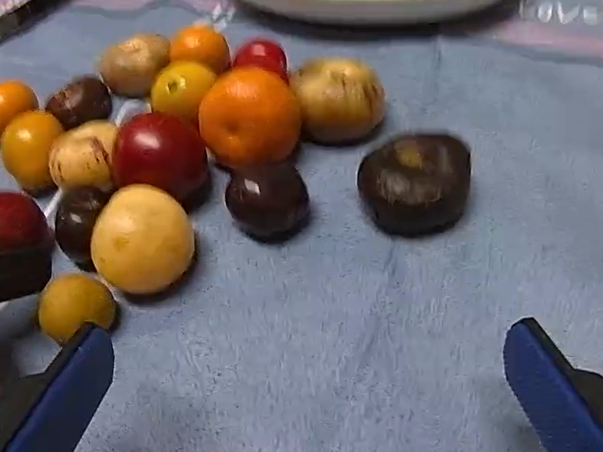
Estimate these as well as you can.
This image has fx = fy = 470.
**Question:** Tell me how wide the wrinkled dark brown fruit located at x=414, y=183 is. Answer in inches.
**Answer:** About 1.7 in.

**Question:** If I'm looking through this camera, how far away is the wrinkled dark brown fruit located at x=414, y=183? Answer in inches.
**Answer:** 6.6 in or so.

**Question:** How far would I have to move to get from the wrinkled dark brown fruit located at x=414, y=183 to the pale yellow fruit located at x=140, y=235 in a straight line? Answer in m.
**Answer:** It's about 0.098 m.

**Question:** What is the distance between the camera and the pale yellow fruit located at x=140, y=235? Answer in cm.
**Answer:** 15.1 cm or so.

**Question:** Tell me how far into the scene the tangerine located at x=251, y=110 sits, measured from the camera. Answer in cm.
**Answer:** 18.7 cm from the camera.

